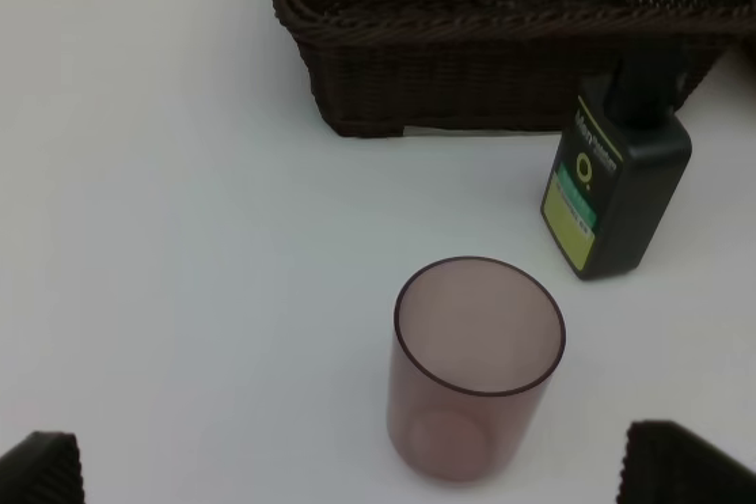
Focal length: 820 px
### How much up or down, in end-effector terms, separates the jaws' aim from the dark brown basket located at (498, 31)? I need it in millimeters.
9 mm up

### Should the end effector go left or right so it's aligned with the purplish cup located at (478, 371)?
Right

### how far forward along the approach axis is the dark brown basket located at (498, 31) relative to the finger tips
I need it in millimeters.
364 mm

### Is the dark bottle located at (614, 186) less than 200 mm away from the gripper tips or not? (Y/N)
N

